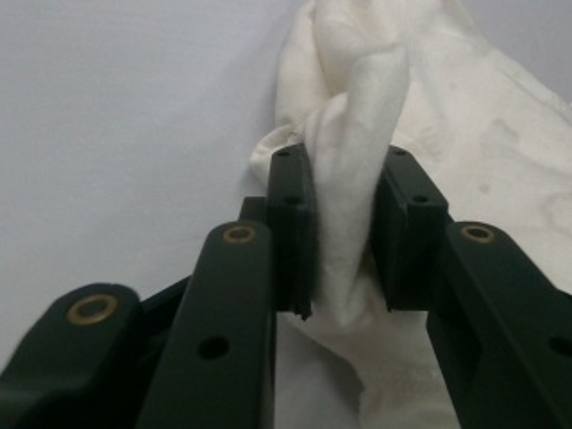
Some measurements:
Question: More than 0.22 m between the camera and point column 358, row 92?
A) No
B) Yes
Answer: A

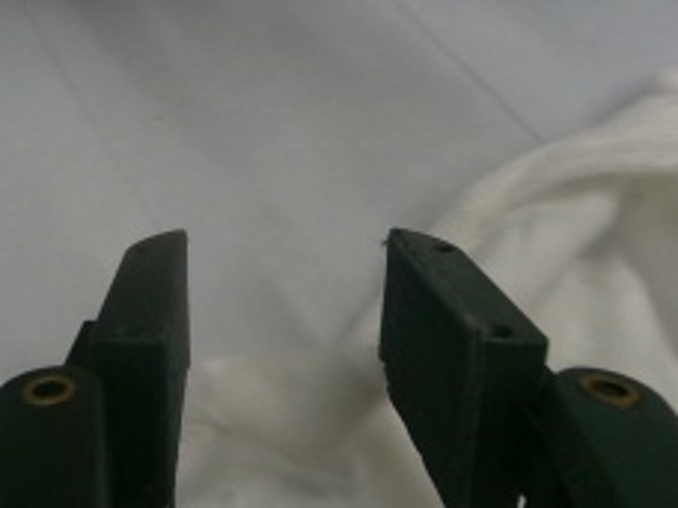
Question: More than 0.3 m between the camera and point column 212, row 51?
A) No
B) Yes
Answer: A

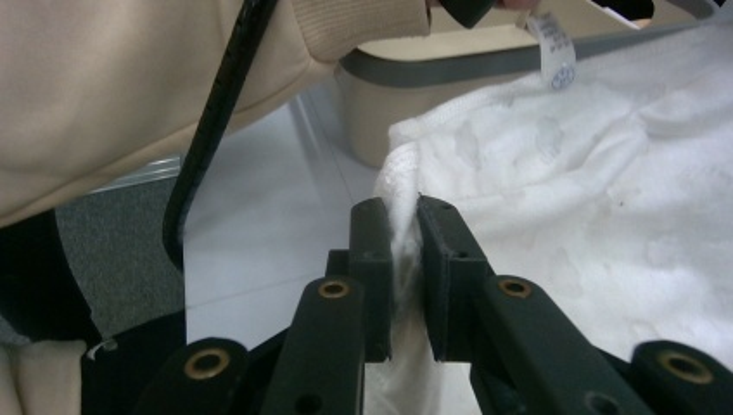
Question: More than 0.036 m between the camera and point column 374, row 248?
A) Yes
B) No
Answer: A

